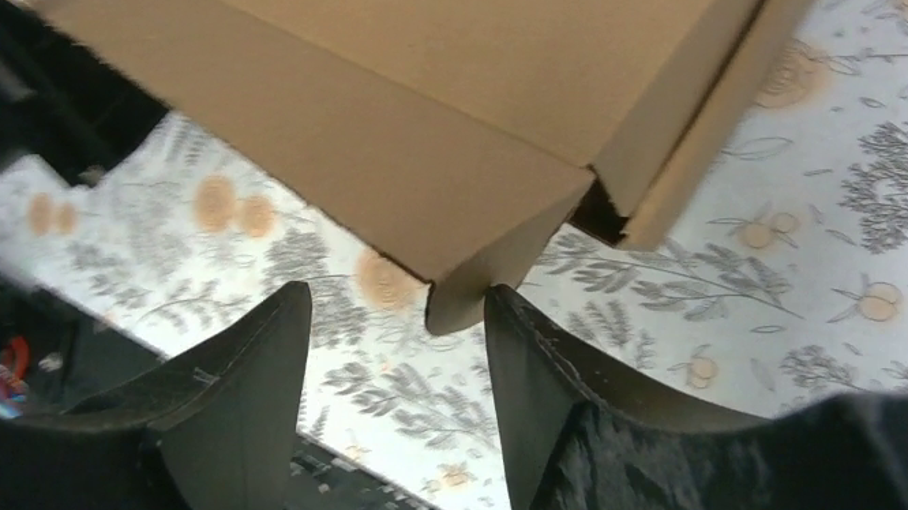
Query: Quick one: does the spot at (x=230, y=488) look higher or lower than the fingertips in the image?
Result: lower
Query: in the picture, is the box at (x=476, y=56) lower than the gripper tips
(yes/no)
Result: no
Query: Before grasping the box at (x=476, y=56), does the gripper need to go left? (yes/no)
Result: no
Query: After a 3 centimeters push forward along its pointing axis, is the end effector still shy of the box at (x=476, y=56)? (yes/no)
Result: yes
